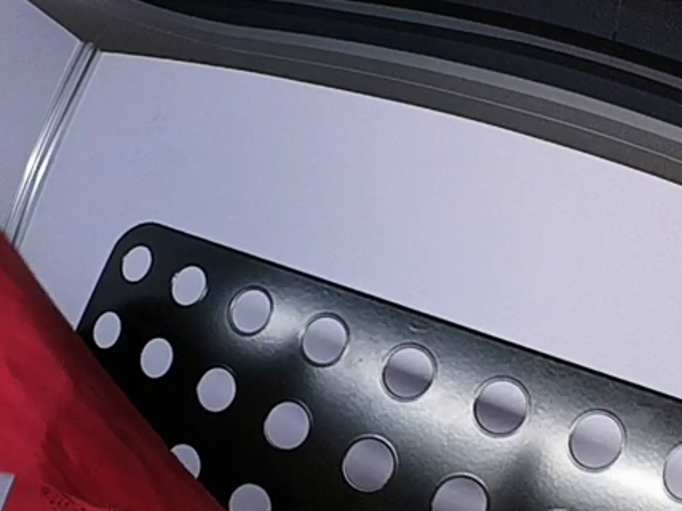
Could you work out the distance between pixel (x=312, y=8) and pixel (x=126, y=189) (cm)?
190.1 centimetres
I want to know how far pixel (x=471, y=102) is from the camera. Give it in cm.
243.5 centimetres
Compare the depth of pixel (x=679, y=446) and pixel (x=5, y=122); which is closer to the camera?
pixel (x=679, y=446)
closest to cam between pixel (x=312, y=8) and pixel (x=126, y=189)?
pixel (x=126, y=189)
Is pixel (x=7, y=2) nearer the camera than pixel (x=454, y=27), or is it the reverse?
pixel (x=7, y=2)
